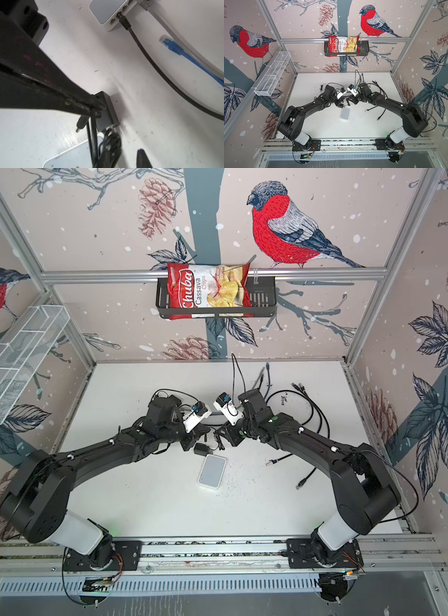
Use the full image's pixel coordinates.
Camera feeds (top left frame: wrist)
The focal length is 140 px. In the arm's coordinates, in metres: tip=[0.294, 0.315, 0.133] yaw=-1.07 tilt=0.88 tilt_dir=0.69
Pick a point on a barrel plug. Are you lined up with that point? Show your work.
Barrel plug: pixel (80, 124)
Where the gripper would land, going straight down: (139, 145)
Error right in the image: about -0.046 m
Error up in the image: about 0.022 m
Image right, in the arm's axes = (cos(yaw), sin(yaw)) = (cos(-1.07), sin(-1.07)) = (0.480, -0.877)
Image up, in the arm's axes = (-sin(yaw), cos(yaw)) = (0.877, 0.480)
Move = error right * image right + error up * image up = -0.046 * (0.480, -0.877) + 0.022 * (0.877, 0.480) = (-0.003, 0.051) m
New position = tip + move = (0.294, 0.315) + (-0.003, 0.051) = (0.291, 0.366) m
Length of the move = sqrt((-0.003)^2 + 0.051^2) = 0.051 m
Lined up (within 0.02 m)? 0.051 >= 0.02, so no
